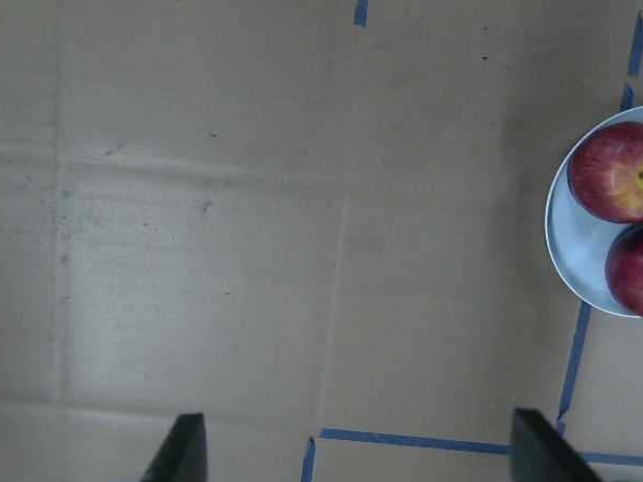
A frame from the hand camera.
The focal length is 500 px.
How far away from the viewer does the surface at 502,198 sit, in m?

roughly 0.445 m

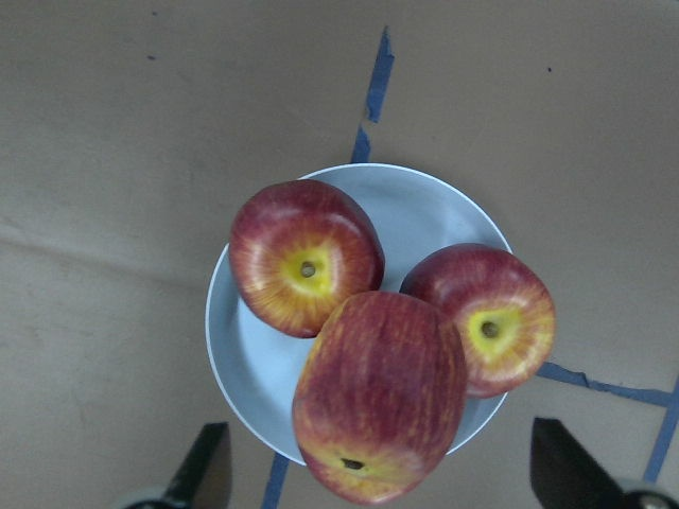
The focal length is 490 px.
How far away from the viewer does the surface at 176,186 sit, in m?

roughly 0.286 m

